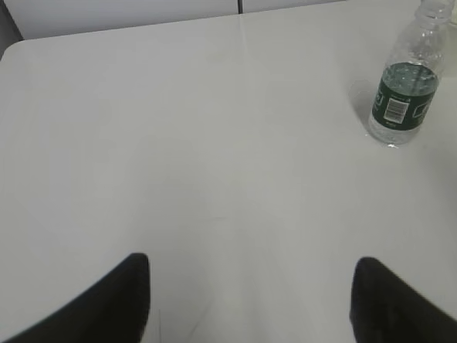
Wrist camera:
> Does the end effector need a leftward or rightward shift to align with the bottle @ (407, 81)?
Right.
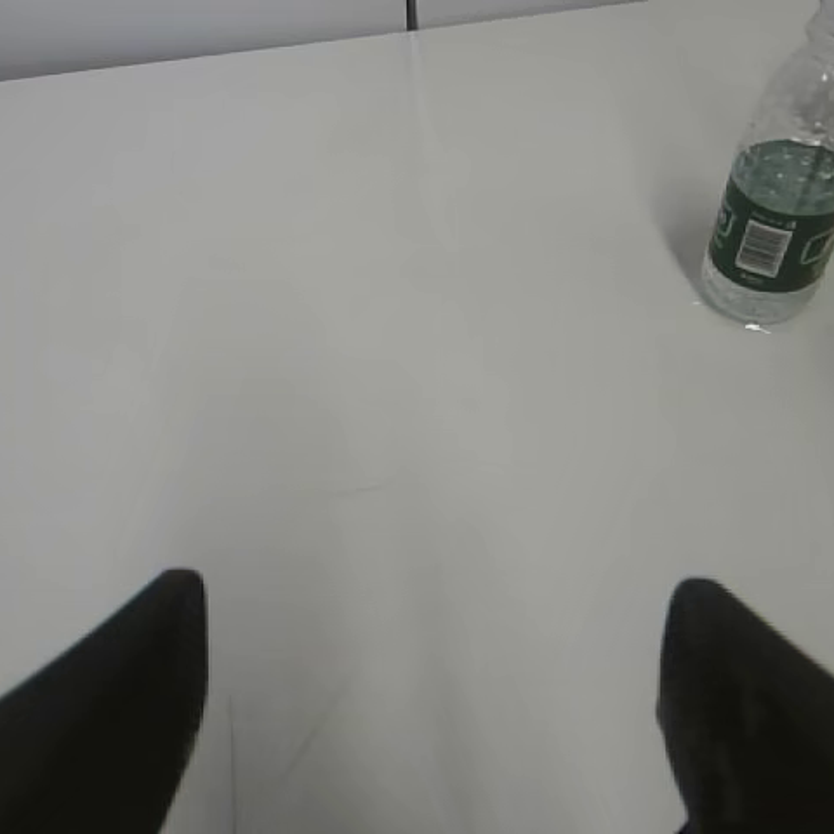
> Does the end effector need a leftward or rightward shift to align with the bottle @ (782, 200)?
Right.
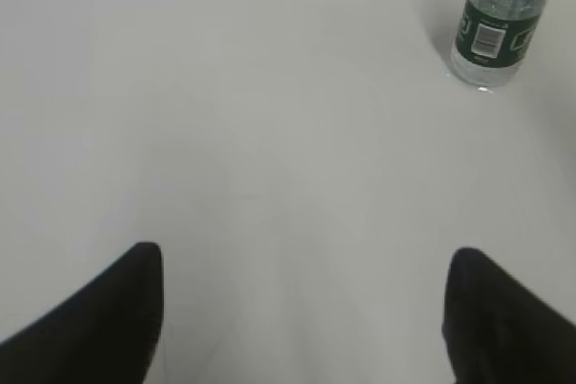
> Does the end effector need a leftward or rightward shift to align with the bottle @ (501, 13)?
Right.
